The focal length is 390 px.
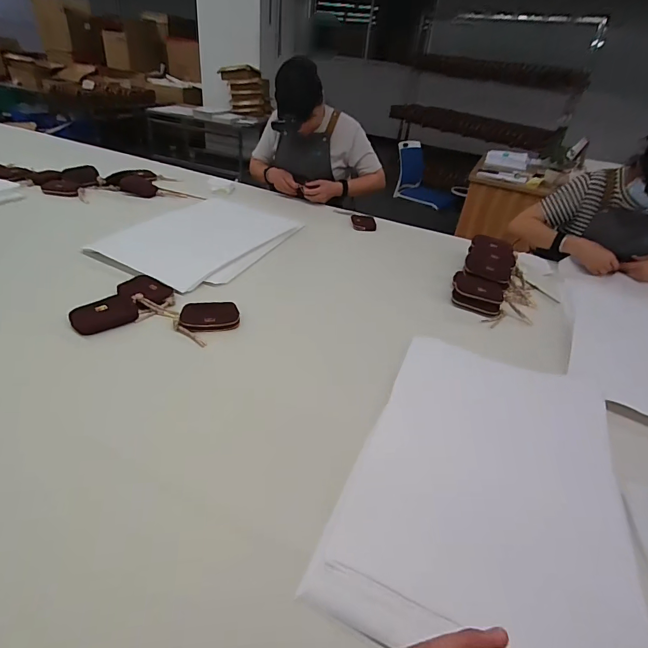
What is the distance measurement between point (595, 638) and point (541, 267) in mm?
985

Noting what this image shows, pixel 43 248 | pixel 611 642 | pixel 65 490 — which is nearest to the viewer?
pixel 611 642

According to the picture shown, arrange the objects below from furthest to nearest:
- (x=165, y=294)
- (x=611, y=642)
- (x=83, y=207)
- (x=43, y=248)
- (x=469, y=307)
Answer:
(x=83, y=207), (x=43, y=248), (x=469, y=307), (x=165, y=294), (x=611, y=642)

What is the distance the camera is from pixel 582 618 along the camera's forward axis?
1.473 feet

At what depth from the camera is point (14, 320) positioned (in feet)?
3.394

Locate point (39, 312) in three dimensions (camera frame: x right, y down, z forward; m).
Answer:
(-0.792, -0.031, 1.085)

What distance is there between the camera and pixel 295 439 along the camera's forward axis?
67.1cm

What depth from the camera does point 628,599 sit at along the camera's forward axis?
17.74 inches

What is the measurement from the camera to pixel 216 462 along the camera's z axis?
0.629 metres

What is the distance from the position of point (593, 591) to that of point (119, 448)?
0.650 meters

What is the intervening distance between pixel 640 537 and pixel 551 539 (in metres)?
0.114

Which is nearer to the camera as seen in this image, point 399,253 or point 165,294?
point 165,294

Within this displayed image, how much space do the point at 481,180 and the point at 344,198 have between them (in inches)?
52.90

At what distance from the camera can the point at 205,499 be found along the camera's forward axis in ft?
1.965

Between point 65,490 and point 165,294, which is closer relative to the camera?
point 65,490

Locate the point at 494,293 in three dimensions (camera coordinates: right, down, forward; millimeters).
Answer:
(418, -76, 956)

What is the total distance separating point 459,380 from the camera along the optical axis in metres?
0.692

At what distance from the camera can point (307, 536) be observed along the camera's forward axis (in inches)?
24.19

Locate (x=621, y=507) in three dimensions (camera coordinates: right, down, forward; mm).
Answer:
(412, 254, 541)

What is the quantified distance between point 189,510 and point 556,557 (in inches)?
19.87

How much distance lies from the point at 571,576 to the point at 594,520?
8.9 centimetres

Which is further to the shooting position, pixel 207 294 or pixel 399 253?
pixel 399 253

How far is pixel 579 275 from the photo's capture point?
1.270 meters
